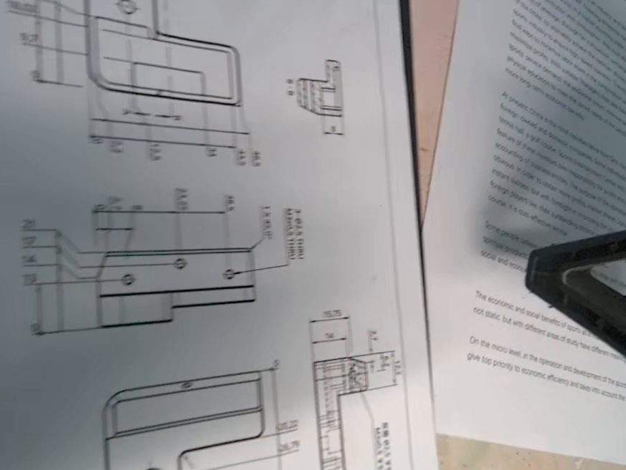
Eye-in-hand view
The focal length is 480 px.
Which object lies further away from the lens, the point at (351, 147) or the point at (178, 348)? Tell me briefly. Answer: Farther: the point at (351, 147)
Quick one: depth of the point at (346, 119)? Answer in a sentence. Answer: That's 7 inches.
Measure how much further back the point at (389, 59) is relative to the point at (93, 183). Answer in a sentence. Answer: The point at (389, 59) sits 2 inches further back.
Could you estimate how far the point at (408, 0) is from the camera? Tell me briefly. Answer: Roughly 8 inches from the viewpoint.
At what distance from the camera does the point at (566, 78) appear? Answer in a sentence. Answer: That's 10 inches.
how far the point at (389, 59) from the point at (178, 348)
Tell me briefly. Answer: ~5 inches
